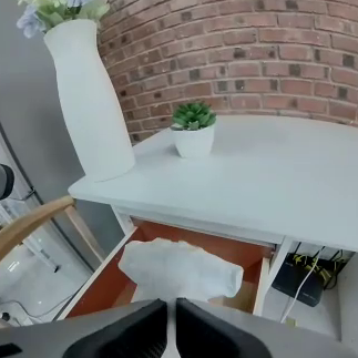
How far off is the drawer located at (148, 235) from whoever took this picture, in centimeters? 37 centimeters
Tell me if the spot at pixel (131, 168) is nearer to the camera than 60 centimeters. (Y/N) Y
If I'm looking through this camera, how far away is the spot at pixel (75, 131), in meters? 0.23 meters
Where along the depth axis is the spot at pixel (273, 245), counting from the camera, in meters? 0.23 meters
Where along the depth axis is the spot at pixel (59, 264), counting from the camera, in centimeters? 95 centimeters
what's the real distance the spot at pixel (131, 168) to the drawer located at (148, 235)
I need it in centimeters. 18 centimeters
